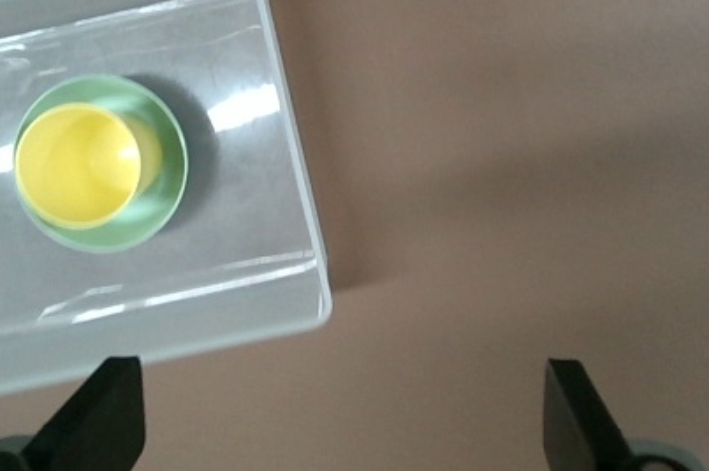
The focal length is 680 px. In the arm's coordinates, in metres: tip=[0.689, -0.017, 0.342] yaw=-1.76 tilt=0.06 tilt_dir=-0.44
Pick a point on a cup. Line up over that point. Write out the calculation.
Cup: at (87, 157)
Going straight down, the gripper lands at: (367, 213)
Error right in the picture ≈ -0.185 m
Error up in the picture ≈ 0.049 m
Picture right, in the arm's axes = (cos(yaw), sin(yaw)) = (cos(-1.76), sin(-1.76)) = (-0.188, -0.982)
Picture up, in the arm's axes = (-sin(yaw), cos(yaw)) = (0.982, -0.188)
Move = error right · picture right + error up · picture up = -0.185 · (-0.188, -0.982) + 0.049 · (0.982, -0.188) = (0.083, 0.172) m
New position = tip + move = (0.689, -0.017) + (0.083, 0.172) = (0.772, 0.155) m
Distance to move = √(0.083² + 0.172²) = 0.191 m
Lined up before the move (within 0.02 m)? 0.191 ≥ 0.02, so no
